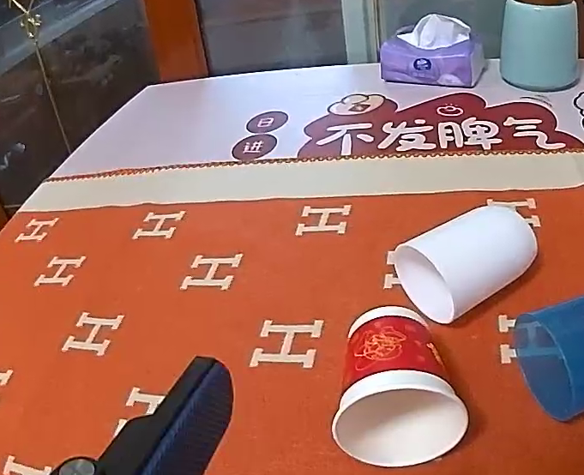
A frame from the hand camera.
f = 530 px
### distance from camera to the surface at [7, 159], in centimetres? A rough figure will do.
Maybe 121 cm.

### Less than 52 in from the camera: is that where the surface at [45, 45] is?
yes

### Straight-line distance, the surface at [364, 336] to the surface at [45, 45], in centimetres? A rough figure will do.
It comes to 103 cm.

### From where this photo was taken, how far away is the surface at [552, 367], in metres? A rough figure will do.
0.28 m from the camera.

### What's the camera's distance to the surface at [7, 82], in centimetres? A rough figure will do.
106 cm.

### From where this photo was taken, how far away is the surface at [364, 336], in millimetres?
Approximately 308 mm.

